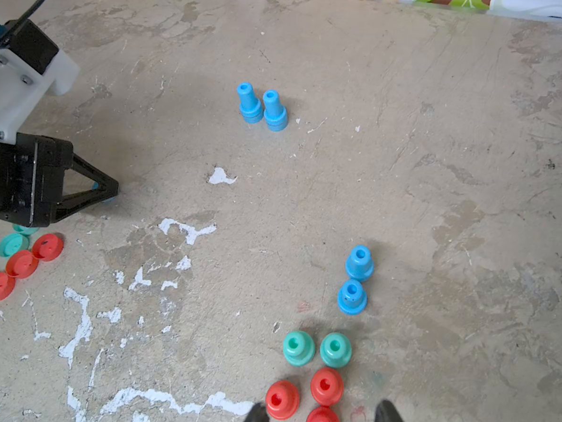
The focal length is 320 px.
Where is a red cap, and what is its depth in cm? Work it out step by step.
Position in the image: (325, 381)
Opposite edges: (316, 372), (338, 401)
Size in the image = √((338 - 316)² + (401 - 372)²) = 36 px
True size ≈ 2.5 cm
Depth = focal length · true size / size in the image = 320 · 2.5 / 36 = 22.2 cm
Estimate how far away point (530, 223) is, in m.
0.31
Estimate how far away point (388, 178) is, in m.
0.34
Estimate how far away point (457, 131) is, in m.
0.36
